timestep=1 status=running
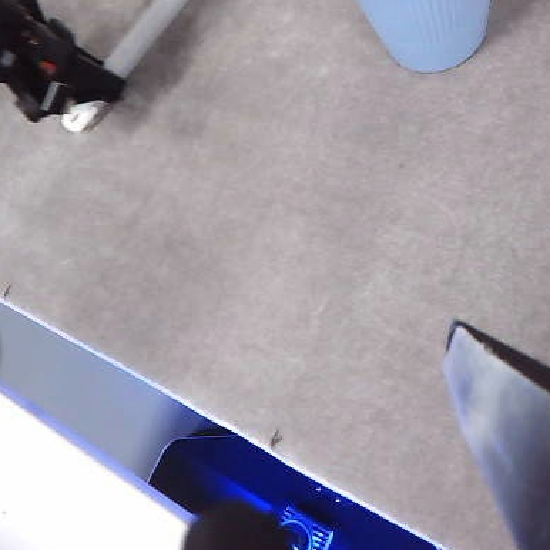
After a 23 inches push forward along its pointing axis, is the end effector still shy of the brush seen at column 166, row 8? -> nope
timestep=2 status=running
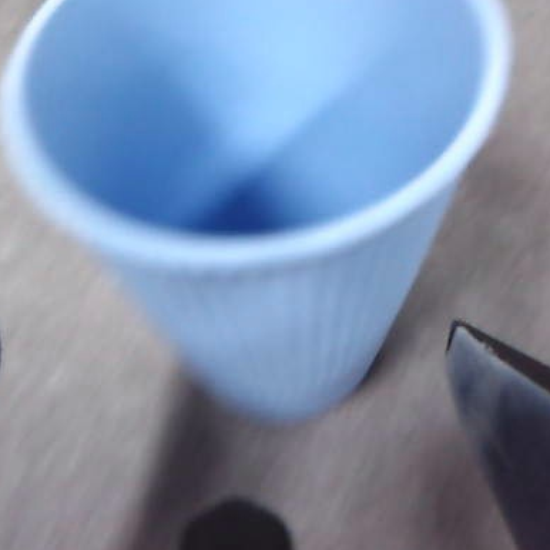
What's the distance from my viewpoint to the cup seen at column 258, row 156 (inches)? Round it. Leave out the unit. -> 6
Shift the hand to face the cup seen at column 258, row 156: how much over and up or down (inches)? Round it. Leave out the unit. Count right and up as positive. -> (0, 1)
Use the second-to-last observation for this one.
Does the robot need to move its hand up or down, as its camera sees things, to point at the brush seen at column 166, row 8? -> up
